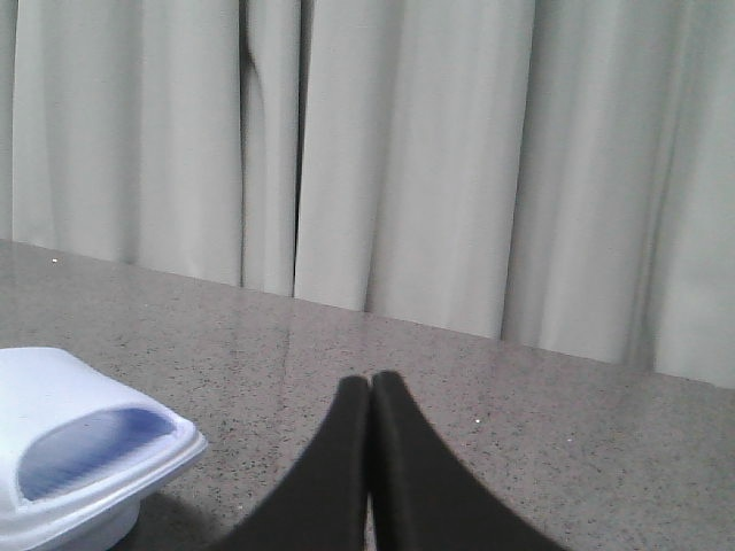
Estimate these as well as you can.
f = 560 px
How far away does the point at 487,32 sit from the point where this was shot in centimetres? Approximately 60.7 cm.
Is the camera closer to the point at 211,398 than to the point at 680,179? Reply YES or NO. YES
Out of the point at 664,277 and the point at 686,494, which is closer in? The point at 686,494 is closest.
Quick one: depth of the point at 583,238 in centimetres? I'd estimate 61.9 cm.
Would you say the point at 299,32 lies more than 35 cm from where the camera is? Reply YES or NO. YES
